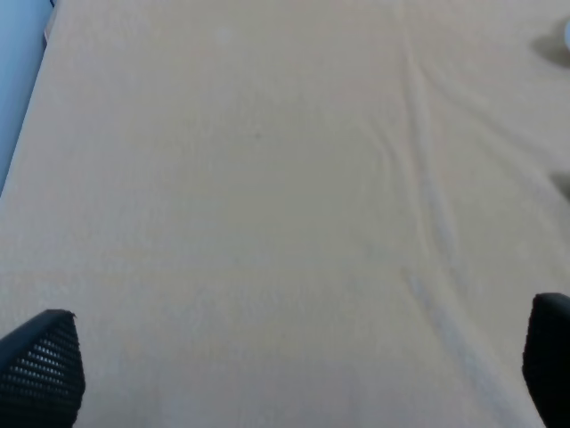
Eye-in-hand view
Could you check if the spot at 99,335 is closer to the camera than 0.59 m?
yes

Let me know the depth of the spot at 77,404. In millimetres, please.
119 mm

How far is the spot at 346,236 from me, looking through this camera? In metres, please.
0.42 m

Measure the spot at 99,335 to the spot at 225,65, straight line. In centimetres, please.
28 cm

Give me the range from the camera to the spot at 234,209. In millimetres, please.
444 mm

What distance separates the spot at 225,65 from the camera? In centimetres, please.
54 cm

